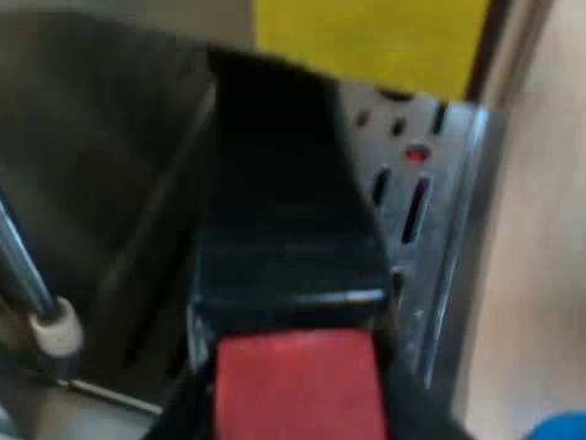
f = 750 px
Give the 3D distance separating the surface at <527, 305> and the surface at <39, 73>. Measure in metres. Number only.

0.232

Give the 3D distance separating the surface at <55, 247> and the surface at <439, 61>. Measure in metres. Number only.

0.161

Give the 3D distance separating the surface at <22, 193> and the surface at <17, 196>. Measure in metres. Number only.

0.003

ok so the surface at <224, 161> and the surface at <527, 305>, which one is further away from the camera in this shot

surface at <527, 305>

